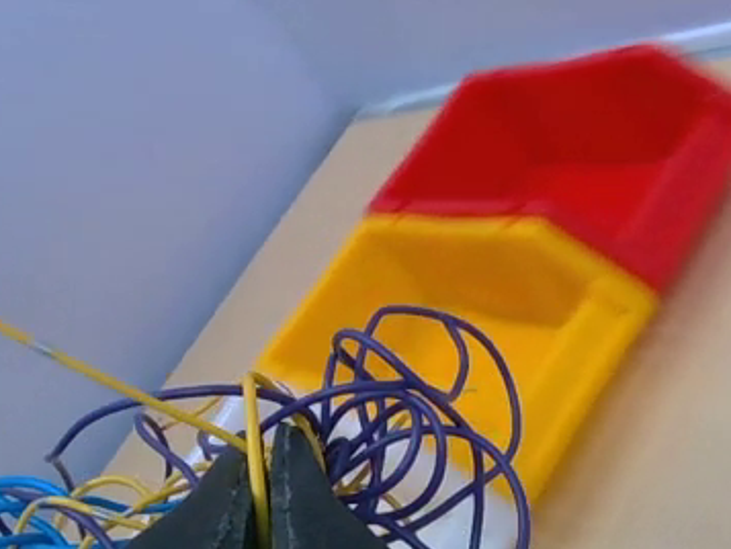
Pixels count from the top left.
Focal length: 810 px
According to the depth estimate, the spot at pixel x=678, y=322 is 382 mm from the camera.
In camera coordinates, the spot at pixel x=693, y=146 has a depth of 405 mm.
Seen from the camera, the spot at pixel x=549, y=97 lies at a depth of 495 mm.
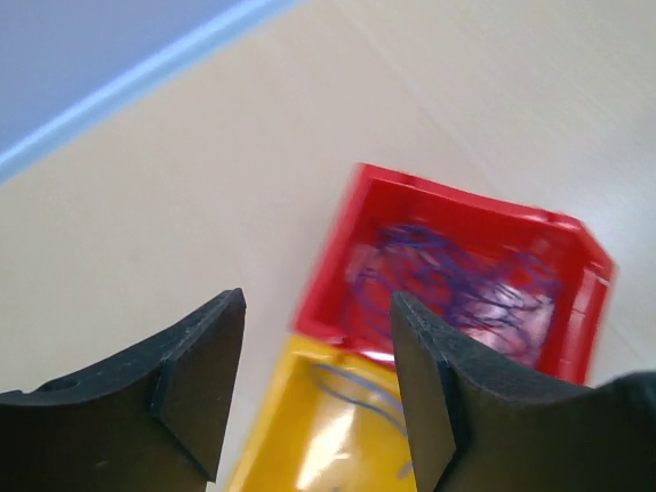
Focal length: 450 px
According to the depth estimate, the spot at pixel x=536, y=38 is 393 mm from the camera.
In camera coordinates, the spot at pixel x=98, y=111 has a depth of 468 mm.
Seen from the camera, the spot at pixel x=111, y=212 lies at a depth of 412 mm.
